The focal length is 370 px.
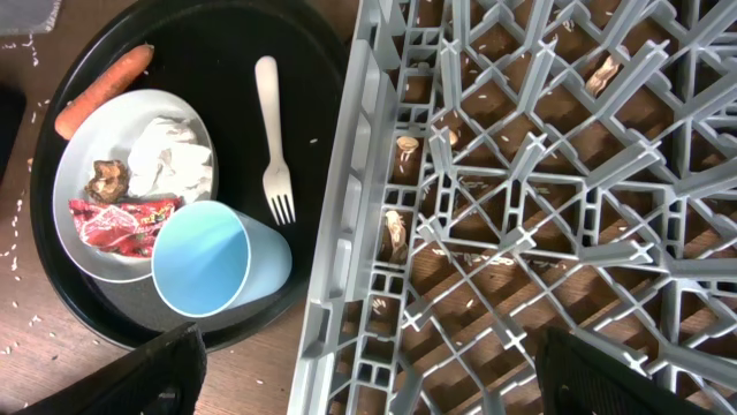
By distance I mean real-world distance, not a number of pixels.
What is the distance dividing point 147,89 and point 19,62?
23.8 centimetres

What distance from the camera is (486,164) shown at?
0.289 metres

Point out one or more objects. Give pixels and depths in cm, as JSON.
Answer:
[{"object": "rack floor", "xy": [396, 231], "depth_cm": 30.0}]

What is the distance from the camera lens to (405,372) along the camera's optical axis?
0.904 ft

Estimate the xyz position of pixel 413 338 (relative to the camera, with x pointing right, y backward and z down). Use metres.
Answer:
(0.037, -0.284, 0.100)

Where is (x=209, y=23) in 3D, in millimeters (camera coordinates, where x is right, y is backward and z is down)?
(-163, -386, -191)

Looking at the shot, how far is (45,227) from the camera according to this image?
0.379m

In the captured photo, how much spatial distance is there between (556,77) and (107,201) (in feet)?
1.336

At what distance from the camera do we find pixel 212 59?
378 millimetres

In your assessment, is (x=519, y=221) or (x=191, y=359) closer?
(x=191, y=359)

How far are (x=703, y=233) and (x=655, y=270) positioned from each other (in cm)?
4.4

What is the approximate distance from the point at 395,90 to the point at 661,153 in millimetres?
201

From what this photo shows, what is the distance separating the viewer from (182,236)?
272 millimetres

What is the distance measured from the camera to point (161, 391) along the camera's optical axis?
0.253ft

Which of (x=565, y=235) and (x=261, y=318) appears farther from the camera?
(x=261, y=318)

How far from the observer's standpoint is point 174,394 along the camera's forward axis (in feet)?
0.269

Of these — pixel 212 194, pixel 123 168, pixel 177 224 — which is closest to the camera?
pixel 177 224

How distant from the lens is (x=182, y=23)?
0.396m
